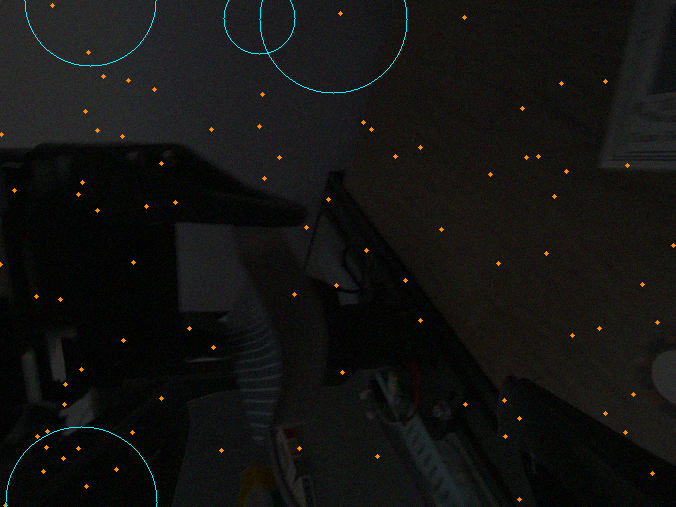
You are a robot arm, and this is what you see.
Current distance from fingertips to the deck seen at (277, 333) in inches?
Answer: 1.2
